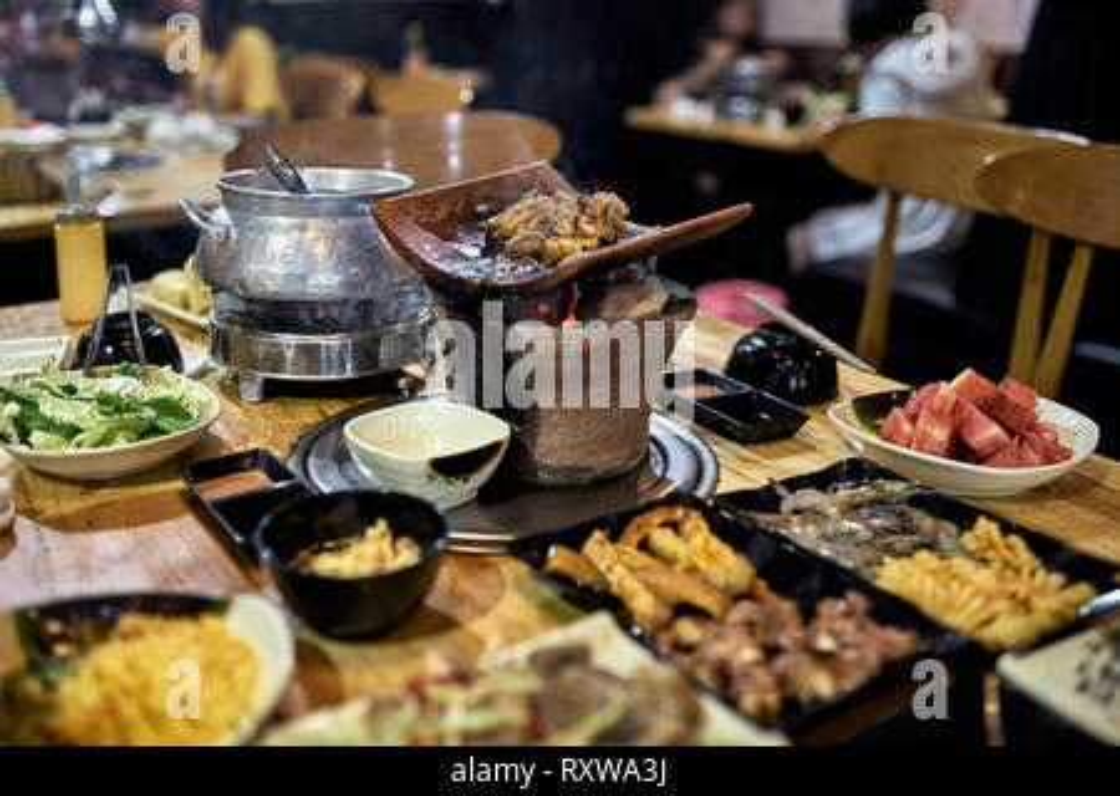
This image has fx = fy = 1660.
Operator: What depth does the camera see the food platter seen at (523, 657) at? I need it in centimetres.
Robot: 90.9
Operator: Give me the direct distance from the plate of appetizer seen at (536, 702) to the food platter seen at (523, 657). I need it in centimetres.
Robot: 3.0
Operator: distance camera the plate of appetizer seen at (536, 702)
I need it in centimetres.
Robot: 88.9
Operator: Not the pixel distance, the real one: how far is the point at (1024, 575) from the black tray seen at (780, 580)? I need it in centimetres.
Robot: 15.1
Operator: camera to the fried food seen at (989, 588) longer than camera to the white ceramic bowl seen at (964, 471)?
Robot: no
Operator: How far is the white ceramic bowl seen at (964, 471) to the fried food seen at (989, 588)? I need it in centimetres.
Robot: 17.1
